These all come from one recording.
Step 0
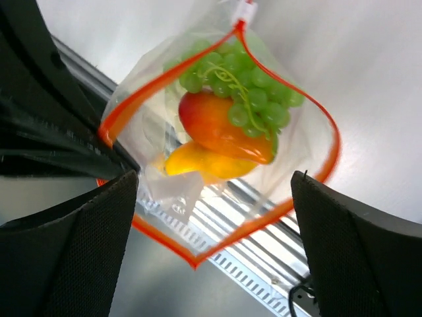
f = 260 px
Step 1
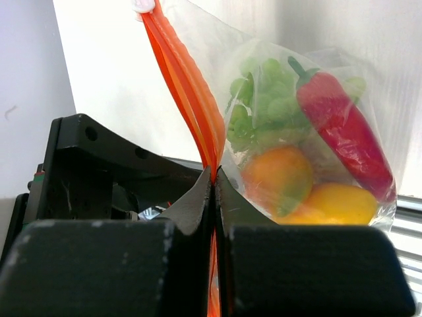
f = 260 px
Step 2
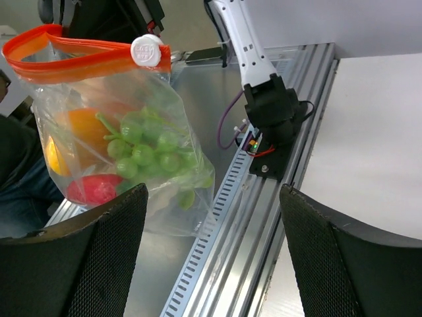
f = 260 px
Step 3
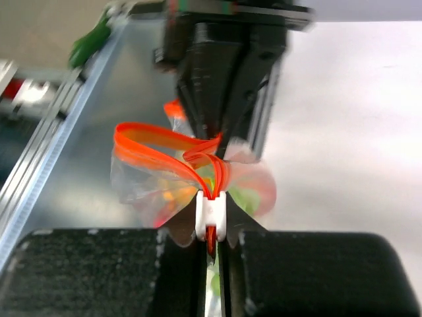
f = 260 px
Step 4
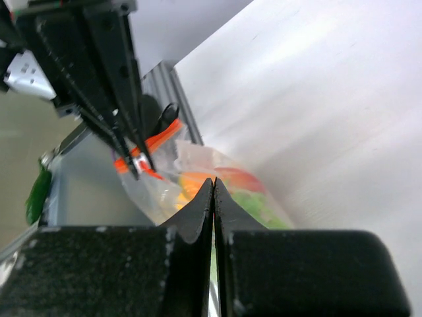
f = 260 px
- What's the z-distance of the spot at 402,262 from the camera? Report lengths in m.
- 0.292 m
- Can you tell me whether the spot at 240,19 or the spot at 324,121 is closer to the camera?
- the spot at 324,121
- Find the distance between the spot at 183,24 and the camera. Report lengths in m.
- 0.693 m
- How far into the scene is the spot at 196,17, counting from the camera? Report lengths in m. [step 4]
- 0.688 m
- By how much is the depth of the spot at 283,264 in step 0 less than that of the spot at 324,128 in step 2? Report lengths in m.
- 0.118 m
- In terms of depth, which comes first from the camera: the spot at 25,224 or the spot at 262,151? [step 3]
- the spot at 262,151
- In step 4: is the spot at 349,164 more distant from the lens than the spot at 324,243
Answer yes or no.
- yes
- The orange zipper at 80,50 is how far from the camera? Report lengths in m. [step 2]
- 0.178 m
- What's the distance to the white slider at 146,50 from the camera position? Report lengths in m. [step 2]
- 0.135 m
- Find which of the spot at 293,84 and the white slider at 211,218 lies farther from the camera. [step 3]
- the spot at 293,84
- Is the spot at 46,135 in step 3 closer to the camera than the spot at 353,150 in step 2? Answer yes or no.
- no
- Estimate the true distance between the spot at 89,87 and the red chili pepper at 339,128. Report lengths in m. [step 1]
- 0.520 m
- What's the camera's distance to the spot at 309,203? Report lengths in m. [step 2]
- 0.109 m
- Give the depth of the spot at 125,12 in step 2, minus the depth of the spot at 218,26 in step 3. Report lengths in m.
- 0.065 m
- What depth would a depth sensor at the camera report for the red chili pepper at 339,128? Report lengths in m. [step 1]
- 0.252 m
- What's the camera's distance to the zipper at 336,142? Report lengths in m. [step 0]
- 0.340 m
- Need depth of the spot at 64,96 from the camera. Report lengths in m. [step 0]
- 0.132 m
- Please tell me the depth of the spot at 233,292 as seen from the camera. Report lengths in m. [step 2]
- 0.412 m
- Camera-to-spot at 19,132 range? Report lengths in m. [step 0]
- 0.131 m
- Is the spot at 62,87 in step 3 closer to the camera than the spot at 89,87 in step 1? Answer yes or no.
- no
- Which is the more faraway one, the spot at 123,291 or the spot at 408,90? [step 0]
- the spot at 123,291
